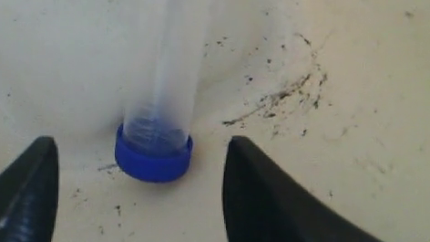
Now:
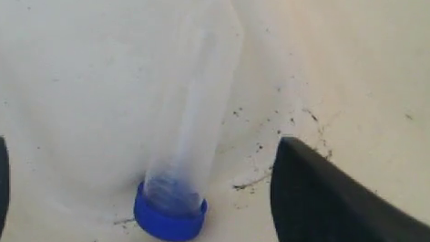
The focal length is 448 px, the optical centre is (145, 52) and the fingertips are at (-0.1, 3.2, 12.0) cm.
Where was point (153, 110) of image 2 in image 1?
[126, 47]
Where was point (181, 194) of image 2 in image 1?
[164, 132]
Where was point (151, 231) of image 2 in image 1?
[135, 174]
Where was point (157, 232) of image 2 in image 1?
[141, 175]
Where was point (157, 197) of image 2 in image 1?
[138, 139]
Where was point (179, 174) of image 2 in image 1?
[159, 113]
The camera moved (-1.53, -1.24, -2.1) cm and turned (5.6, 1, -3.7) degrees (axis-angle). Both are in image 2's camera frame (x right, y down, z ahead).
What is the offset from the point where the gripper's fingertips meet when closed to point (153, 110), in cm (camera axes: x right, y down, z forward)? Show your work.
In image 1: (126, 47)
Lens distortion: small
Without the rotation = (126, 47) rotated by (-5.6, -1, 3.7) degrees = (117, 89)
Parallax in x = 117 - 153 = -36 px
Pixels from centre = 117 - 145 = -28 px
Depth = (focal length * move right - pixels from centre * move ahead) / parallax = (448 * (-1.53) - (-28) * (-2.1)) / (-36) = (-685.44 - 58.8) / (-36) = -744.24 / (-36) = 20.7 cm
Right of the camera = (x - centre x) * depth / focal length = (153 - 145) * 20.7 / 448 = 0.4 cm
Down from the camera = (y - centre y) * depth / focal length = (110 - 52) * 20.7 / 448 = 2.7 cm
Offset = (right, down, depth) - fingertips = (0.4, 2.7, 20.7) - (-0.1, 3.2, 12.0) = (0.5, -0.5, 8.7) cm
Between the fingers? no
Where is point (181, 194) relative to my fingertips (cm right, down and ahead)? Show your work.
In image 1: (164, 132)
Lens distortion: small
Without the rotation = (164, 132) rotated by (-5.6, -1, 3.7) degrees = (150, 179)
Parallax in x = 150 - 181 = -31 px
Pixels from centre = 150 - 145 = 5 px
Depth = (focal length * move right - pixels from centre * move ahead) / parallax = (448 * (-1.53) - 5 * (-2.1)) / (-31) = (-685.44 - (-10.5)) / (-31) = -674.94 / (-31) = 21.8 cm
Right of the camera = (x - centre x) * depth / focal length = (181 - 145) * 21.8 / 448 = 1.8 cm
Down from the camera = (y - centre y) * depth / focal length = (194 - 52) * 21.8 / 448 = 6.9 cm
Offset = (right, down, depth) - fingertips = (1.8, 6.9, 21.8) - (-0.1, 3.2, 12.0) = (1.9, 3.7, 9.8) cm
Between the fingers? no
